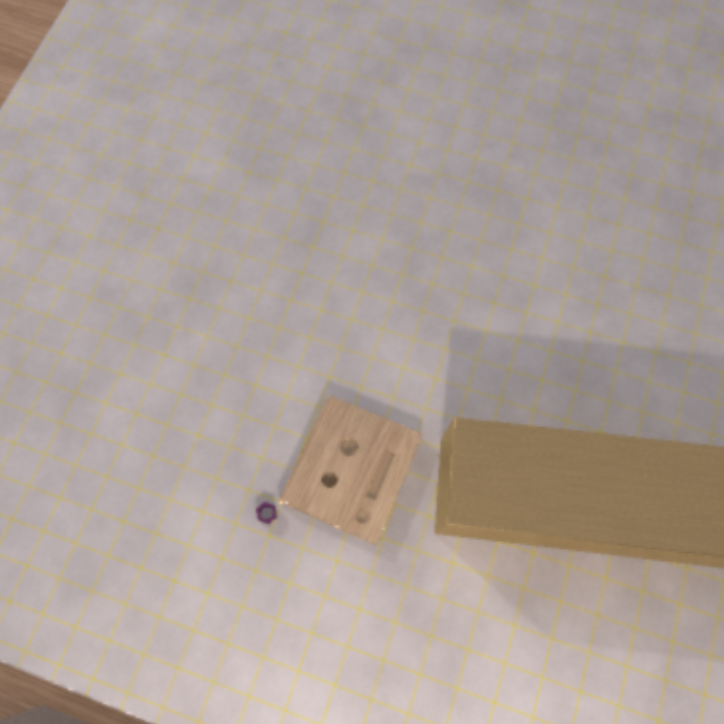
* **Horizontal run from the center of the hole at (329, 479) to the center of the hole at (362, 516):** 4.1 cm
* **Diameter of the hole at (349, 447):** 1.6 cm
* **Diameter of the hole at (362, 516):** 1.2 cm
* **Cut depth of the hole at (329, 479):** 0.9 cm
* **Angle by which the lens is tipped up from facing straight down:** 22 degrees
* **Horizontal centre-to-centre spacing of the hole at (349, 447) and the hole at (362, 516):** 6.0 cm
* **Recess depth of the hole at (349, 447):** 0.7 cm
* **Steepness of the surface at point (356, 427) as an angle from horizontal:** 1 degree
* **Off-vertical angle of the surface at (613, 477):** 90 degrees
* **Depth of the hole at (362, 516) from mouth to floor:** 0.5 cm
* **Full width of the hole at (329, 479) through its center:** 1.4 cm
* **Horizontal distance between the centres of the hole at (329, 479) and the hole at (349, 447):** 3.2 cm
